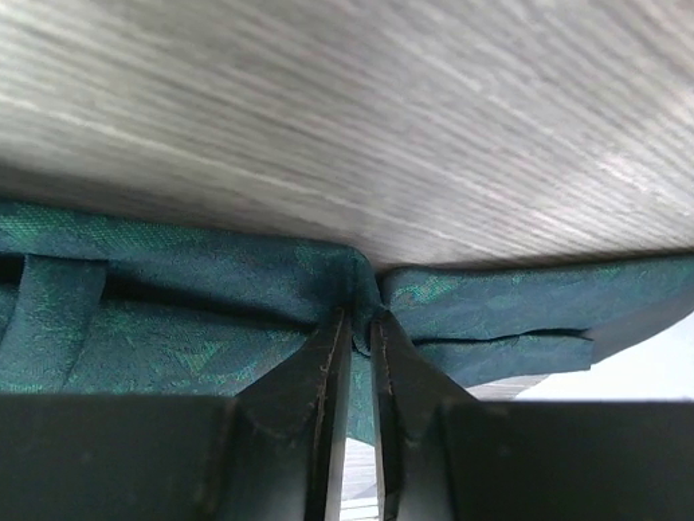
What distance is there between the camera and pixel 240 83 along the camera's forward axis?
0.283 feet

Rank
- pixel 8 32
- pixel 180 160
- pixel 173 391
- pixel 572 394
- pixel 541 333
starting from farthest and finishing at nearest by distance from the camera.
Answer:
pixel 572 394, pixel 541 333, pixel 173 391, pixel 180 160, pixel 8 32

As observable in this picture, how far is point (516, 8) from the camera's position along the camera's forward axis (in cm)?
8.7

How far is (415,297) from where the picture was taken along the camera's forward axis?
0.474 feet

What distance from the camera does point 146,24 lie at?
7.5 cm

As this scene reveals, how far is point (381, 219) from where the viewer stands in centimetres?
12.2

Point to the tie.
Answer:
(149, 336)

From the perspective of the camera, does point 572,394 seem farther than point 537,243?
Yes

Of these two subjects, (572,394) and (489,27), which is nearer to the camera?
(489,27)

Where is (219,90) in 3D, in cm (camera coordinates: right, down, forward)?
(-2.1, -2.8, 8.6)

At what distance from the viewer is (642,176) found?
0.134 metres

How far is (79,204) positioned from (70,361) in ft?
0.128

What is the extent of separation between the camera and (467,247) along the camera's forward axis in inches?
5.51

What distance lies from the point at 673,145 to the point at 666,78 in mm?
25

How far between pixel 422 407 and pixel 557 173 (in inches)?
2.98

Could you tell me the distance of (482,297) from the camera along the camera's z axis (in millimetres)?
155

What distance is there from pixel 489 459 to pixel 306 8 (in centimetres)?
7.0

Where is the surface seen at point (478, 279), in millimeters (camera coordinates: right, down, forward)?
(37, 5, 147)
